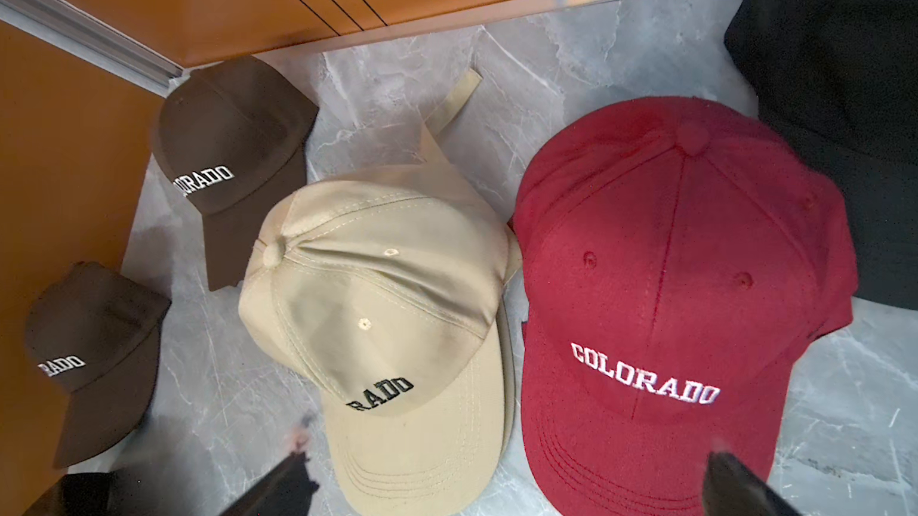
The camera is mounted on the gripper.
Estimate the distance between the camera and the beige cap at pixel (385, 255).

~10.1 inches

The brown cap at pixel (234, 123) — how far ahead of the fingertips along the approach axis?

~13.6 inches

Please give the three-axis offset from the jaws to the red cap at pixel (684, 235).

Right: 3.1 inches, then up: 0.4 inches, then forward: 4.1 inches

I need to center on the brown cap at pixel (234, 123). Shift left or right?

Left

